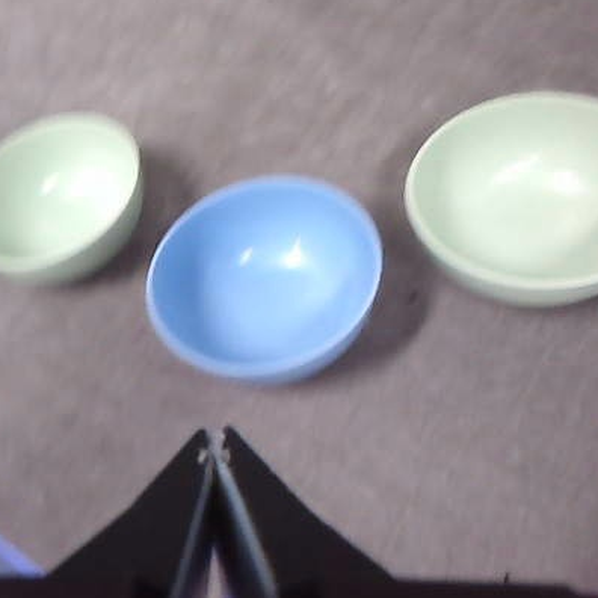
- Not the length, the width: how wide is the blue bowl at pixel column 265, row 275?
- 13.5 cm
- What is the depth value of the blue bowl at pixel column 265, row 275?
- 44.2 cm
